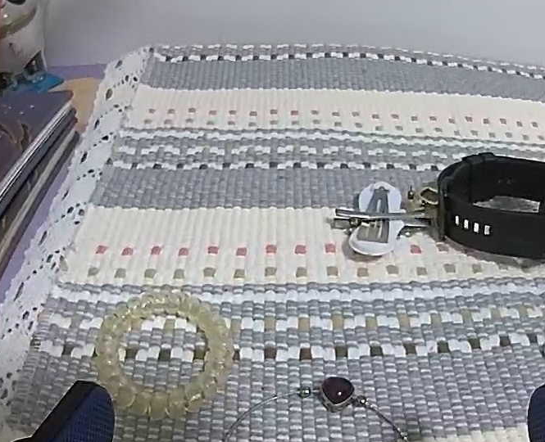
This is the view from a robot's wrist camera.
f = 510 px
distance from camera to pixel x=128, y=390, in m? 0.166 meters
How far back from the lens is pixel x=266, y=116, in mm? 310 millimeters
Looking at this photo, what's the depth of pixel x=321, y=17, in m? 0.377 meters
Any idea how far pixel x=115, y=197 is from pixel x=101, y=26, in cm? 21.5 centimeters
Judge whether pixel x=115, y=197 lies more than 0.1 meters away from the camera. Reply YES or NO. YES
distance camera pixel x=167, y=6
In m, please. 0.376 meters
